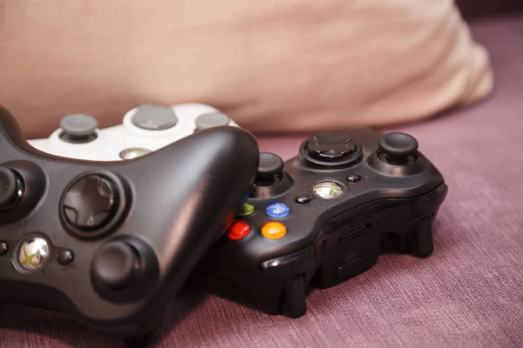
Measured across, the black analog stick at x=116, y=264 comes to 2 centimeters.
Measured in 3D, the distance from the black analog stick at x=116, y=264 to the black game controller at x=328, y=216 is 11 centimeters.
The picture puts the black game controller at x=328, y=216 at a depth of 50 centimeters.
